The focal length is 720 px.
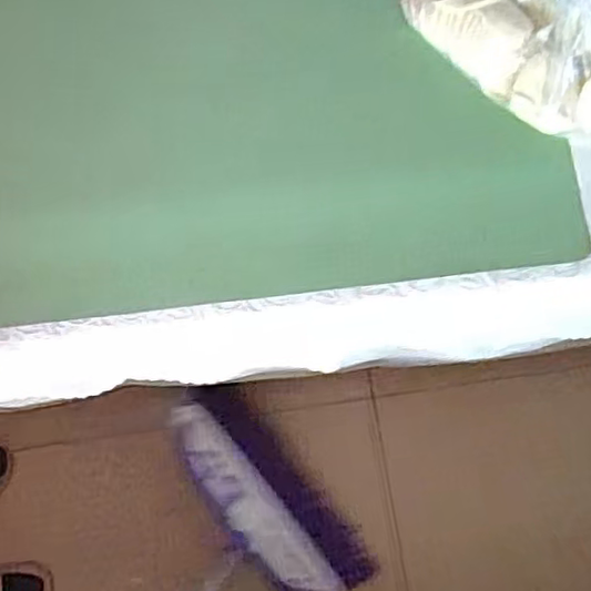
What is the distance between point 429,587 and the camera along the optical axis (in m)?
0.978

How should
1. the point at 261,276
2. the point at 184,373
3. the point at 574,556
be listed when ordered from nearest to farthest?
the point at 261,276
the point at 184,373
the point at 574,556

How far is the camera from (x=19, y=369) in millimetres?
619

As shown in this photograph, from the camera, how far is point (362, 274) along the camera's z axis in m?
0.597

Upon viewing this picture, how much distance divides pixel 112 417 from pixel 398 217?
57.3 centimetres

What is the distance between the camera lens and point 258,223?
61.2 centimetres

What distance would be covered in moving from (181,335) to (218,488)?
0.956 ft

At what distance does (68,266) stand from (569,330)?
47.5 centimetres

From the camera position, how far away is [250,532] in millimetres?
811

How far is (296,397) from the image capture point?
103.0cm

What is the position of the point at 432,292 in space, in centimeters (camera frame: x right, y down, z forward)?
(11.4, -0.3, 60.3)

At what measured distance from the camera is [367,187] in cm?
61.9

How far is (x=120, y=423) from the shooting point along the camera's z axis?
1.007 metres

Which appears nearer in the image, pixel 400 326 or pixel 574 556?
pixel 400 326

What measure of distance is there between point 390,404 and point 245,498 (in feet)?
0.922

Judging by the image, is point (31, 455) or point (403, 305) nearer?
point (403, 305)

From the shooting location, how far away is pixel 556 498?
0.992 meters

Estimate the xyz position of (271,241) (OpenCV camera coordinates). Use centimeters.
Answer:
(-2.1, -4.6, 60.7)

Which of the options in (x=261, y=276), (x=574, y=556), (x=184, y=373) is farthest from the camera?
(x=574, y=556)

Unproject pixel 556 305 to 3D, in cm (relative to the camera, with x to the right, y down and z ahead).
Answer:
(23.0, 0.8, 64.1)

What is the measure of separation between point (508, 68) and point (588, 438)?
1.936 ft

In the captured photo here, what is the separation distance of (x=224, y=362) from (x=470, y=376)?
48.2cm

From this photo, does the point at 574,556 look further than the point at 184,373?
Yes
